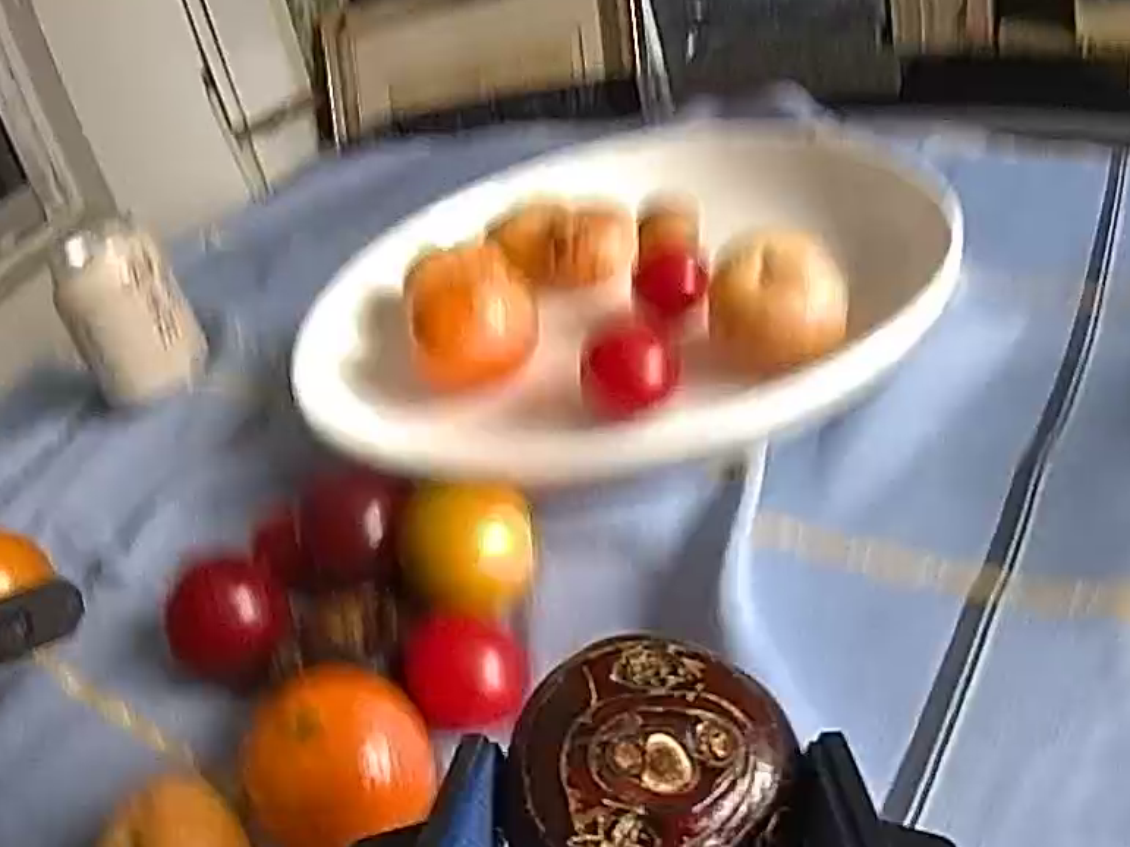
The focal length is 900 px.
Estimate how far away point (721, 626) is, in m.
0.215
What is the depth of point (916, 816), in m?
0.179
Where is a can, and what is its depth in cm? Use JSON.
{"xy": [120, 302], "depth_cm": 38.3}
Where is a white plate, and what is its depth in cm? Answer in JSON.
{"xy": [885, 217], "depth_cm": 33.4}
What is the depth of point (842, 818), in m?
0.096
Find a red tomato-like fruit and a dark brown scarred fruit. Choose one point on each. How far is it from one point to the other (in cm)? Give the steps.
Red tomato-like fruit: at (626, 362), depth ≈ 27.3 cm
Dark brown scarred fruit: at (650, 759), depth ≈ 10.7 cm
Gap in the image plane ≈ 8.0 cm
Depth gap = 27.3 - 10.7 = 16.6 cm
Total distance = √(gap in the image plane² + depth gap²) = √(8.0² + 16.6²) = 18.4 cm
